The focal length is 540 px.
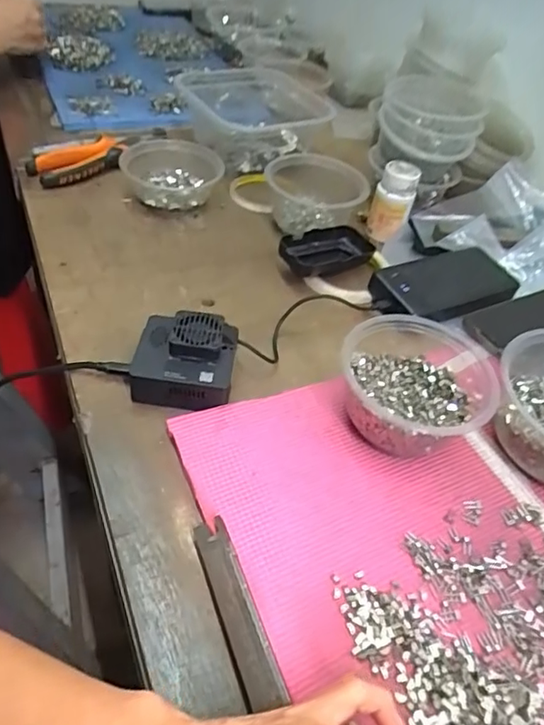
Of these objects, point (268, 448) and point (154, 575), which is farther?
point (268, 448)

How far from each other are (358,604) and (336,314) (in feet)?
0.943

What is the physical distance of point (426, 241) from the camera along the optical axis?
62.6 cm

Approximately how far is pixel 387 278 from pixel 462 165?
0.228 metres

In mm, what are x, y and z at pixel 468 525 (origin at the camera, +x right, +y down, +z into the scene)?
(139, 115, 383)

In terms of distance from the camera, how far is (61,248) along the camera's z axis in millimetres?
546

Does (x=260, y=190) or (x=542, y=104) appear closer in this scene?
(x=260, y=190)

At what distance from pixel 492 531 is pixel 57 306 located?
0.405 meters

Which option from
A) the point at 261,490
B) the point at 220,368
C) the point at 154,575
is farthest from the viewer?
the point at 220,368

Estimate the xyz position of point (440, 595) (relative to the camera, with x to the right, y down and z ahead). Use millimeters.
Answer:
(106, 147, 344)

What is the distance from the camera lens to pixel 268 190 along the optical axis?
2.093ft

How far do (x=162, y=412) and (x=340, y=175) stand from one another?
0.361 meters

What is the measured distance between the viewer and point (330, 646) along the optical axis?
0.315 m

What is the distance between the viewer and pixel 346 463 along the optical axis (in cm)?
40.7

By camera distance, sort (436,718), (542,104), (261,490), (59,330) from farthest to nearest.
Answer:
(542,104), (59,330), (261,490), (436,718)

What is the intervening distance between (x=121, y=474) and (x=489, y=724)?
0.271m

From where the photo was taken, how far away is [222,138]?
68.8 cm

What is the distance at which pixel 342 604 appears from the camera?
0.331 m

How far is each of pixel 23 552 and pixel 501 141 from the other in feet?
3.491

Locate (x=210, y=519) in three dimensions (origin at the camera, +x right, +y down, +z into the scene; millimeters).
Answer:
(-40, 104, 359)

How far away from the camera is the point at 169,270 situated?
54.7 cm

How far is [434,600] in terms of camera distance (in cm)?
34.0

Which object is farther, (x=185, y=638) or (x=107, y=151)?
(x=107, y=151)
